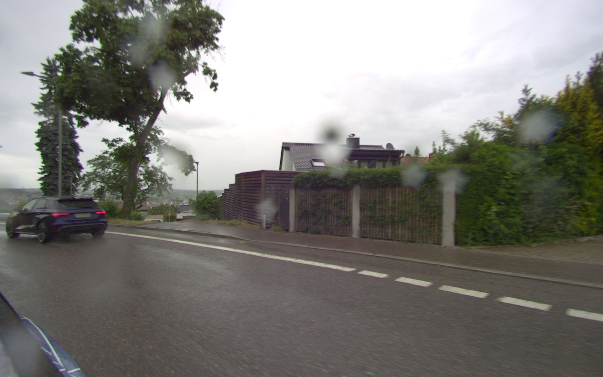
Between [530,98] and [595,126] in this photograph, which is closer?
[595,126]

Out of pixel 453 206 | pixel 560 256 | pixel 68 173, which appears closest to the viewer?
pixel 560 256

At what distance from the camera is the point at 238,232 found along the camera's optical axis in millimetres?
10523

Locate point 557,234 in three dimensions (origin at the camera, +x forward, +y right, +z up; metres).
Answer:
(8.03, 6.67, -1.16)

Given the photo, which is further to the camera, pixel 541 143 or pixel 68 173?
pixel 68 173

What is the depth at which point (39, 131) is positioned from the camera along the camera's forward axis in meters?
27.8

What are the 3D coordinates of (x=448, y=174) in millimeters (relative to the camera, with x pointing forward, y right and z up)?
(7308, 3543, 293)

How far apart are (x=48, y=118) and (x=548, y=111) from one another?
34.8 m

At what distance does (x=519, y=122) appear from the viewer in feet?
31.0

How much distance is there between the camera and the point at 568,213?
7.96m

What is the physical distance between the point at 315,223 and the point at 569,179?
683 cm

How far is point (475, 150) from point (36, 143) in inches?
1342

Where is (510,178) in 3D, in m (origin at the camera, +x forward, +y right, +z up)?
(7.31, 4.99, 0.19)

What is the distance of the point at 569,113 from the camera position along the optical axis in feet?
26.5

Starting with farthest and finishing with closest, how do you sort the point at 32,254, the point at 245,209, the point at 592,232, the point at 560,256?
1. the point at 245,209
2. the point at 592,232
3. the point at 32,254
4. the point at 560,256

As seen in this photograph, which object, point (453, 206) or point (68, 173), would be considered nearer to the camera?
point (453, 206)

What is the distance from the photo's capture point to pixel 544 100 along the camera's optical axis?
9.04 m

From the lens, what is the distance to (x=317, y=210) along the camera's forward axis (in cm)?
988

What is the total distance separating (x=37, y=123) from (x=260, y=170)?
27.8 metres

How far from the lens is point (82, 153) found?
29.5 meters

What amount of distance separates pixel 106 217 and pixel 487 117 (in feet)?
37.7

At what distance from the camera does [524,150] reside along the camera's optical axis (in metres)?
7.88

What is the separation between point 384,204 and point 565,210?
4544 mm
